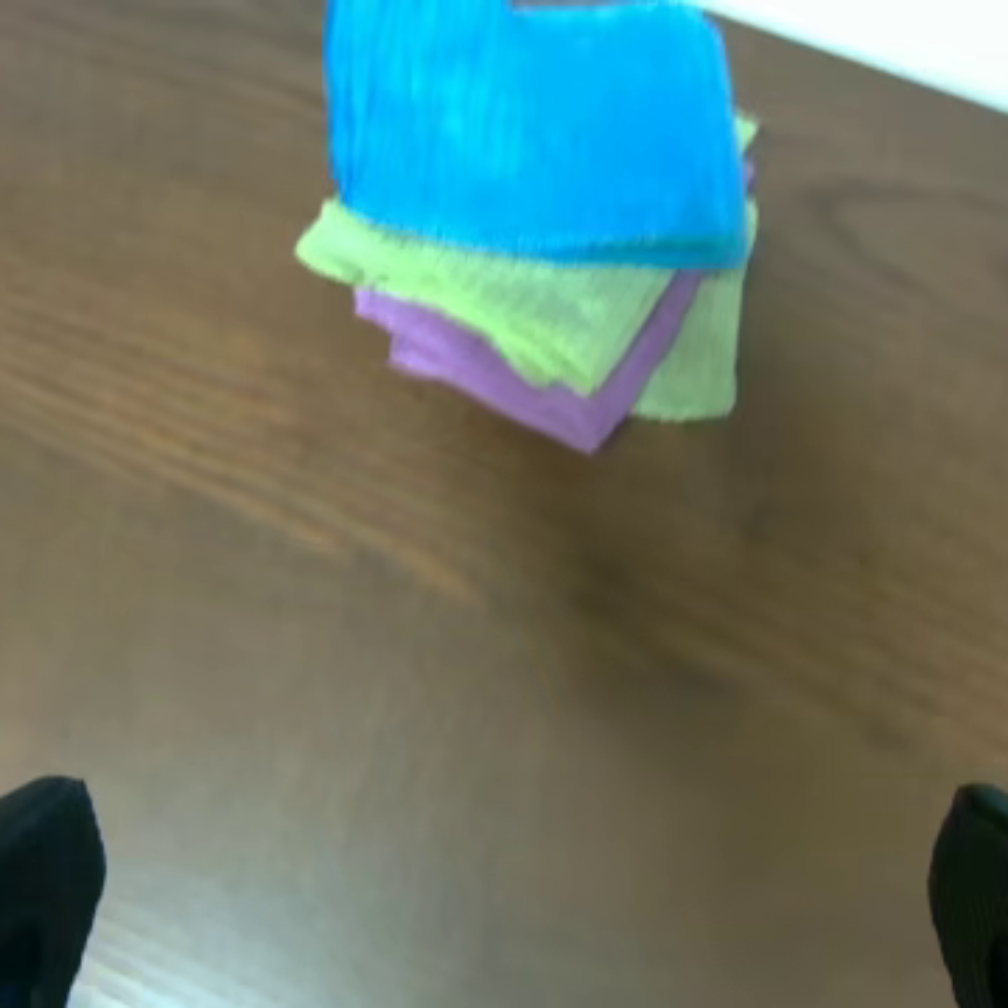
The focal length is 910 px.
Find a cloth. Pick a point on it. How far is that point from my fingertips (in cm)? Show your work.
Where the fingertips would meet: at (499, 827), depth ≈ 9.5 cm
Cloth: at (530, 121), depth ≈ 34.4 cm
Forward = object depth - fingertip depth = 34.4 - 9.5 = 24.9 cm
Right of the fingertips ≈ 0.9 cm
Down from the fingertips ≈ -17.9 cm
Distance = √(forward² + right² + down²) = √(24.9² + 0.9² + (-17.9)²) = 30.7 cm
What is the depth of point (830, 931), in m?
0.34
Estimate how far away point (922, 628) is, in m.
0.39
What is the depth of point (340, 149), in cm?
32.7
